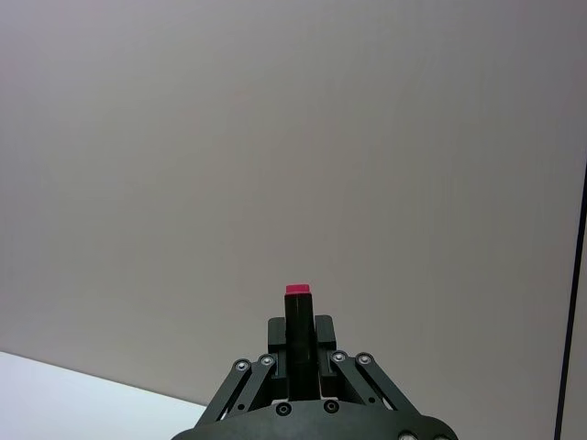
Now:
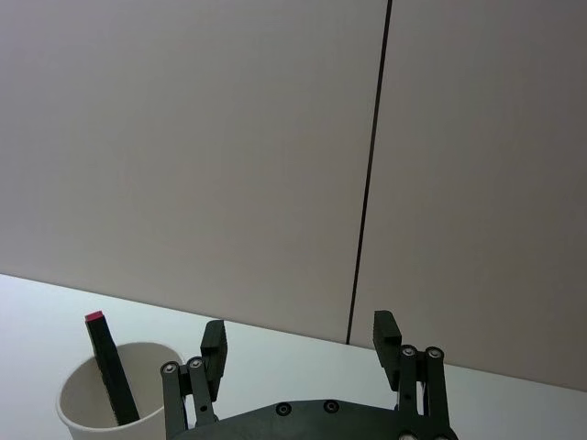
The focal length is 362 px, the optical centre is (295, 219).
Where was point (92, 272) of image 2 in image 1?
[183, 386]
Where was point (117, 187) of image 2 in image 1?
[221, 287]
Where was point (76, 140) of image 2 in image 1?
[179, 235]
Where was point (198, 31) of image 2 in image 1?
[328, 109]
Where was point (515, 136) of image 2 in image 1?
out of view
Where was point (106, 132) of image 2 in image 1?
[213, 225]
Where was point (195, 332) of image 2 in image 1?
out of view
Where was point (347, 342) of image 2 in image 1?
out of view
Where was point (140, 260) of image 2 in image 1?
hidden
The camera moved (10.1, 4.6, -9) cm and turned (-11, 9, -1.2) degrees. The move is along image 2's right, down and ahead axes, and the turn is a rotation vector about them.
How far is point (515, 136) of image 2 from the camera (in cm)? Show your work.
In image 1: out of view, so can't triangulate
Depth ≈ 41.5 cm
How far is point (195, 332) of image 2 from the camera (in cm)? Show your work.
In image 1: out of view, so can't triangulate
Depth ≈ 55.4 cm
